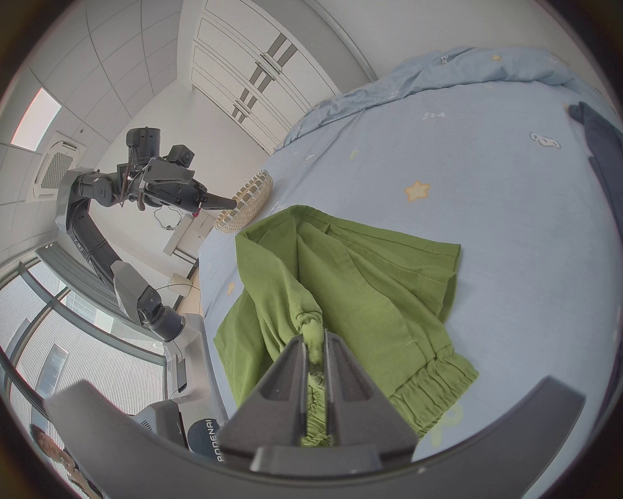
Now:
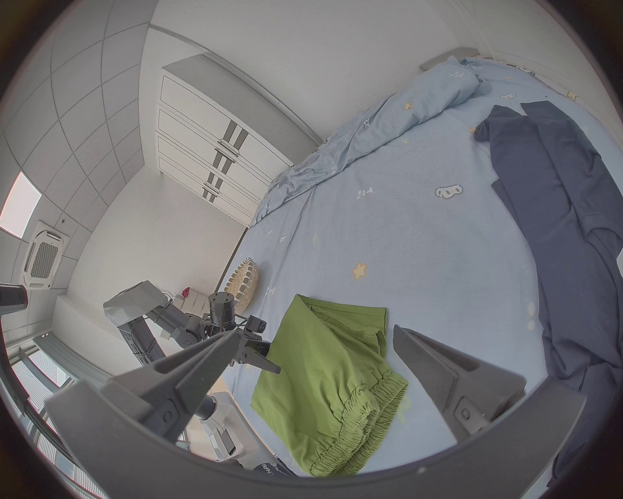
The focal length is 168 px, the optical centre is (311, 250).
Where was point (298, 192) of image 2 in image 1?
[341, 115]
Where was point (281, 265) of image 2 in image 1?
[301, 181]
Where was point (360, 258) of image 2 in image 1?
[420, 176]
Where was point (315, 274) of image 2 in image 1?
[346, 189]
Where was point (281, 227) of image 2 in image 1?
[311, 146]
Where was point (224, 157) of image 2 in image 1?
[264, 73]
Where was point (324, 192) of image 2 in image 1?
[376, 113]
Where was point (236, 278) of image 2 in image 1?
[244, 193]
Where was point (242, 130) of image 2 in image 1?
[291, 45]
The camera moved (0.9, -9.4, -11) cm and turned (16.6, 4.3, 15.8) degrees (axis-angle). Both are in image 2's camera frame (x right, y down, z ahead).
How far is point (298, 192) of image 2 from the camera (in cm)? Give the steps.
Match in image 1: (341, 115)
Lens distortion: too large to triangulate
Estimated depth ≈ 87.6 cm
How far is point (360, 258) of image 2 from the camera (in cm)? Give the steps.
Match in image 1: (420, 176)
Lens distortion: too large to triangulate
Estimated depth ≈ 34.6 cm
